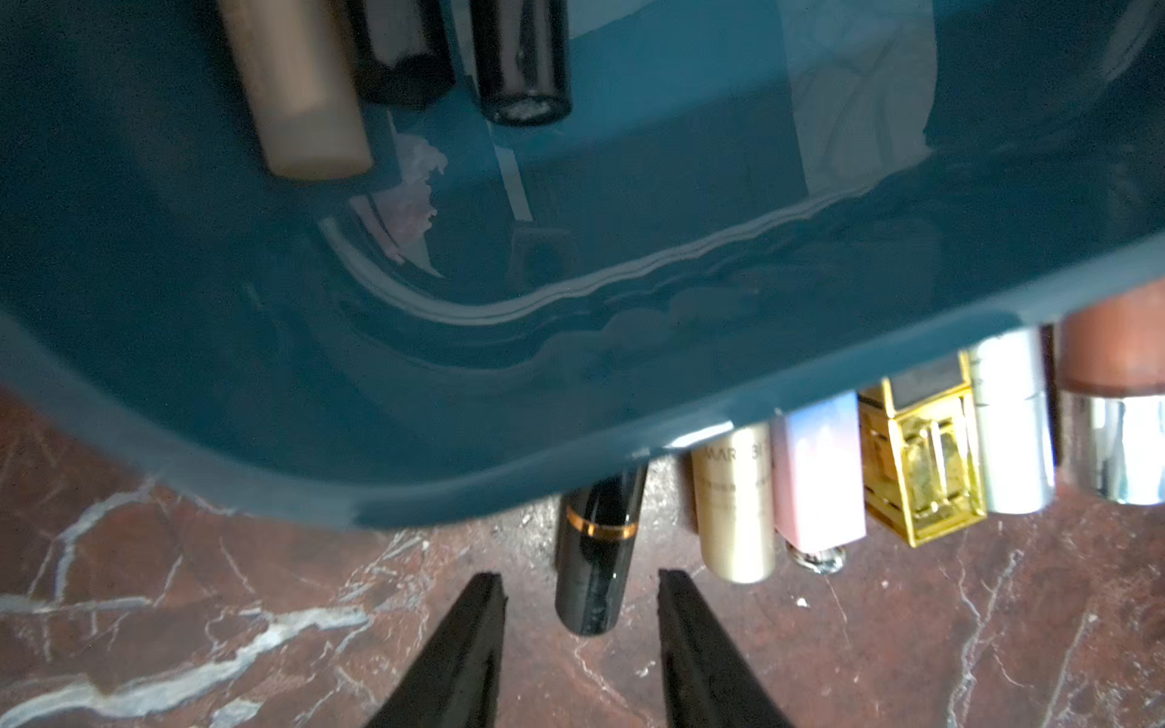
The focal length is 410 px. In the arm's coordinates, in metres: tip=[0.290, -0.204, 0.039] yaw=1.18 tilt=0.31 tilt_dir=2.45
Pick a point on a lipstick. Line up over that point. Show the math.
Lipstick: at (601, 509)
Where the gripper would land: (575, 556)
Error right in the picture ≈ 0.007 m
Error up in the picture ≈ 0.013 m
Picture right, in the arm's axes = (cos(yaw), sin(yaw)) = (cos(1.18), sin(1.18)) = (0.381, 0.925)
Picture up, in the arm's axes = (-sin(yaw), cos(yaw)) = (-0.925, 0.381)
Move = error right × picture right + error up × picture up = 0.007 × (0.381, 0.925) + 0.013 × (-0.925, 0.381) = (-0.009, 0.011) m
Target = tip + move = (0.290, -0.204) + (-0.009, 0.011) = (0.281, -0.193) m
Distance to move = √((-0.009)² + 0.011²) = 0.014 m
Lined up already (within 0.02 m)? 0.014 < 0.02, so yes
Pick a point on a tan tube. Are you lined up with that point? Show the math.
Tan tube: at (285, 36)
Where the gripper would land: (575, 556)
Error right in the picture ≈ -0.055 m
Error up in the picture ≈ 0.110 m
Picture right, in the arm's axes = (cos(yaw), sin(yaw)) = (cos(1.18), sin(1.18)) = (0.381, 0.925)
Picture up, in the arm's axes = (-sin(yaw), cos(yaw)) = (-0.925, 0.381)
Move = error right × picture right + error up × picture up = -0.055 × (0.381, 0.925) + 0.110 × (-0.925, 0.381) = (-0.123, -0.009) m
Target = tip + move = (0.290, -0.204) + (-0.123, -0.009) = (0.167, -0.213) m
Distance to move = √((-0.123)² + (-0.009)²) = 0.123 m
Lined up (within 0.02 m)? 0.123 ≥ 0.02, so no
